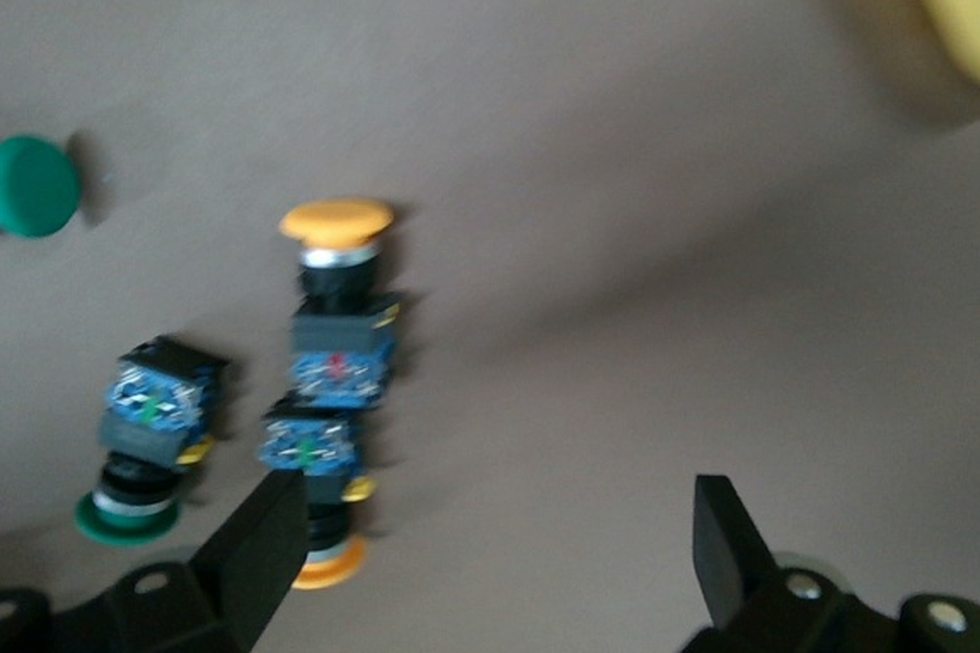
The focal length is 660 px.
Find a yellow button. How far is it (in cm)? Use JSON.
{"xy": [331, 222], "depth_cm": 24.3}
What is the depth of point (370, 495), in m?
0.30
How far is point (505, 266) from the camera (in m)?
0.28
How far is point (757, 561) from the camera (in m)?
0.12
